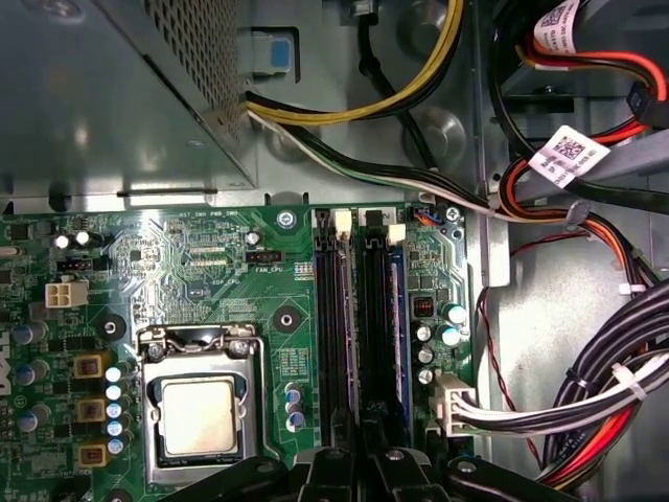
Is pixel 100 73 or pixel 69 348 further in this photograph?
pixel 69 348

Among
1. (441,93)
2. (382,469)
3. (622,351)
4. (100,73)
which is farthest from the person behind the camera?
(441,93)

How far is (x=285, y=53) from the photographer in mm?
191

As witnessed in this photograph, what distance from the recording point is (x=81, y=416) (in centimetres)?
16.8

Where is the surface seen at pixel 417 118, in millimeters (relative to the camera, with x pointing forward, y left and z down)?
(193, -40, -65)

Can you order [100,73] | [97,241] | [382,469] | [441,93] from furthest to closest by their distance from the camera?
[441,93]
[97,241]
[382,469]
[100,73]

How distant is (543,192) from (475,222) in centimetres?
4.6

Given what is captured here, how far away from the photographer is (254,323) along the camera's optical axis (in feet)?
0.583

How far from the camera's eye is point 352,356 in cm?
16.4

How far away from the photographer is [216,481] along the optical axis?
9.1 centimetres

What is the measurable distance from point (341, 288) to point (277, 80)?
103mm

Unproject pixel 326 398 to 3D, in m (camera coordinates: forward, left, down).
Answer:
(0.173, 0.003, 0.059)

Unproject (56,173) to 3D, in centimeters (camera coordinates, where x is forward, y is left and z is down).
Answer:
(14.0, 9.4, -2.8)

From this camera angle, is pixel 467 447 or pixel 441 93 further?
pixel 441 93

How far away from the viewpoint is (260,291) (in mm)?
179

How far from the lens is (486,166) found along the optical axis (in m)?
0.190

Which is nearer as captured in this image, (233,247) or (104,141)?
(104,141)

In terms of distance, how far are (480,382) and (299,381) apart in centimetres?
8.3

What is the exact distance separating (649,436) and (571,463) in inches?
4.41

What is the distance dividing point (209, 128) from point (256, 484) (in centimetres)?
8.5

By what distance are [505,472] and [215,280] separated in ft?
0.423

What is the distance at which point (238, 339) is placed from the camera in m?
0.175

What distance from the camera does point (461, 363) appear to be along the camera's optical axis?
177 mm
